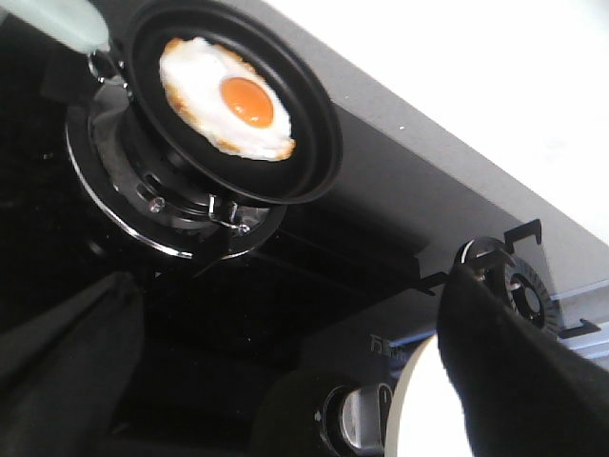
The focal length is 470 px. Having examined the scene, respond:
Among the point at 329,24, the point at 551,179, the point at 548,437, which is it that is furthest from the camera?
the point at 551,179

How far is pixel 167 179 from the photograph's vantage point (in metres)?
0.311

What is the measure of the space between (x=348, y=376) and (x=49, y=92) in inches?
11.56

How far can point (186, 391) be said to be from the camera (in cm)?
28.7

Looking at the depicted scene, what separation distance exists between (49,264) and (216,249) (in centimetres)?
9.4

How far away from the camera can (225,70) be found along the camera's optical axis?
33.2 centimetres

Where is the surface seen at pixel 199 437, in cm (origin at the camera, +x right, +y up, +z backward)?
(-6.3, -13.7, -27.9)

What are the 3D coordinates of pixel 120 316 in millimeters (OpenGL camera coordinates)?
(-36, -21, -91)

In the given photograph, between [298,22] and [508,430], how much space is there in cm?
55.9

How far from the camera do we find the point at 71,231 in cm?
28.6

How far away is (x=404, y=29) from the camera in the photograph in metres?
0.572

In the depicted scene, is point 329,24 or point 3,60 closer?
point 3,60

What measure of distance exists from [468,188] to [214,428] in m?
0.500

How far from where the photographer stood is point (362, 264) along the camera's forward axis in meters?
0.438

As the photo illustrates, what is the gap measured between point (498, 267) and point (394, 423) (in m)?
0.322

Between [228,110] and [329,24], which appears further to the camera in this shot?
[329,24]

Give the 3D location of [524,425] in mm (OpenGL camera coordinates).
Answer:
(36, -35, -76)

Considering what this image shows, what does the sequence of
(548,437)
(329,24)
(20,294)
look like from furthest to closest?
1. (329,24)
2. (20,294)
3. (548,437)

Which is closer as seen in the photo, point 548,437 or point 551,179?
point 548,437

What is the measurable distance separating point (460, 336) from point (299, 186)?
9.34 inches

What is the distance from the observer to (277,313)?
1.169ft

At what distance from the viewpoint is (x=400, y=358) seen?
0.414m

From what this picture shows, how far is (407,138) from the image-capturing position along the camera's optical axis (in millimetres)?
621
